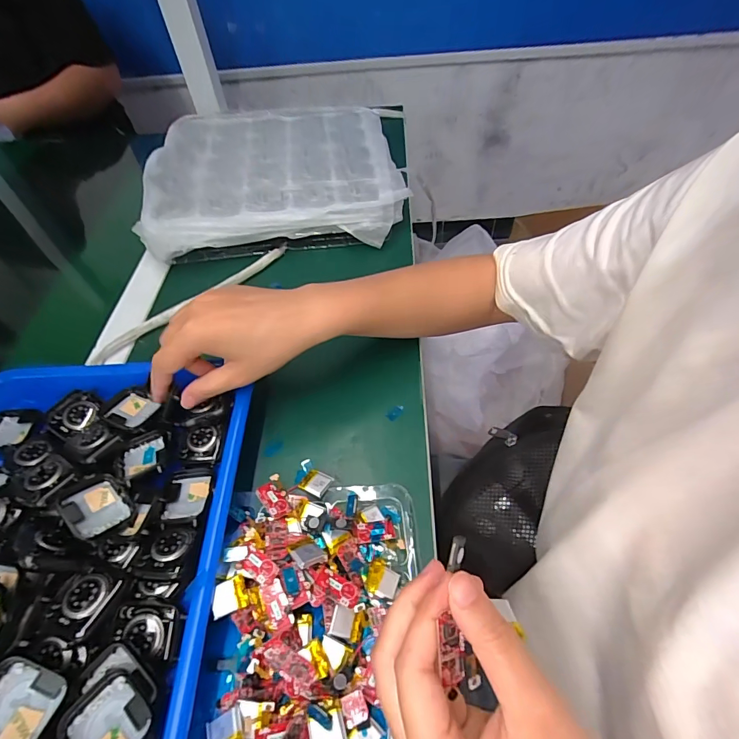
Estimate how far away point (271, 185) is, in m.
0.48
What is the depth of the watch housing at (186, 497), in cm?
29.6
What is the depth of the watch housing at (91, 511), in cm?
27.7
